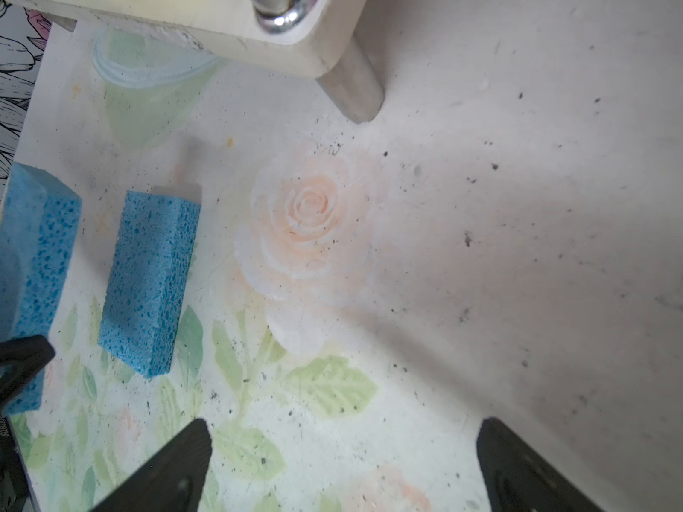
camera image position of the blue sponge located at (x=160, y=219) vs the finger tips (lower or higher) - higher
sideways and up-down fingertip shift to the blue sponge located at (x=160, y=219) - left: 130 millimeters, up: 26 millimeters
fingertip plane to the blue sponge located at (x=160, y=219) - 139 millimeters
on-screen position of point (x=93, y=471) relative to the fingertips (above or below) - below
